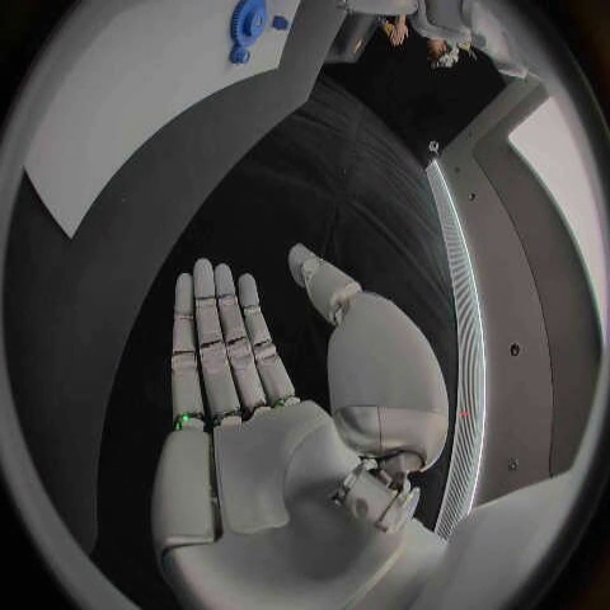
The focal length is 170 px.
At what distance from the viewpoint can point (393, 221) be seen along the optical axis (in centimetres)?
119.2

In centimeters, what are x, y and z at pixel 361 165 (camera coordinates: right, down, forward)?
(49.1, -88.7, 115.9)

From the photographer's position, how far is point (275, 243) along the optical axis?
0.710 m

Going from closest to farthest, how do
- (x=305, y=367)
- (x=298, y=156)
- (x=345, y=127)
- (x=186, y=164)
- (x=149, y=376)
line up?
(x=186, y=164), (x=149, y=376), (x=305, y=367), (x=298, y=156), (x=345, y=127)

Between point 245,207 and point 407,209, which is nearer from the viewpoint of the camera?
point 245,207

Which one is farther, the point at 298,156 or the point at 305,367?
the point at 298,156

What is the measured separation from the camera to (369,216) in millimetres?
1044

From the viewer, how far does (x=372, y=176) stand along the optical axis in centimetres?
120.6

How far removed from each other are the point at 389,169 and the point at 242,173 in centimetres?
151.2

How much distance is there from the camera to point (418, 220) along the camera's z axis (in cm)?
149.0

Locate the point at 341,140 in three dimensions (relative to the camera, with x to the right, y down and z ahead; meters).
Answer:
(0.330, -1.055, 1.124)

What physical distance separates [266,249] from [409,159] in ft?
8.817

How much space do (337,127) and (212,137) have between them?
57.01 inches

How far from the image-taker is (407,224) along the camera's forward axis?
4.314 ft

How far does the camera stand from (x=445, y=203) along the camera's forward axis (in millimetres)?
1889

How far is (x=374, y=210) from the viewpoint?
3.588 feet

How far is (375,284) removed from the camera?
0.944m

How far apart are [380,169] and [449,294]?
1367 millimetres

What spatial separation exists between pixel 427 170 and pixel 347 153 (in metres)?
2.517

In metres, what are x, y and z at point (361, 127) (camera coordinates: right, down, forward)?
(0.646, -1.487, 1.379)

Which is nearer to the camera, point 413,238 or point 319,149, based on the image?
point 319,149

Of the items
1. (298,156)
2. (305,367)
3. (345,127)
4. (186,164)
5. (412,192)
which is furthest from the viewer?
(412,192)

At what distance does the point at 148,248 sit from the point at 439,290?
2039 millimetres
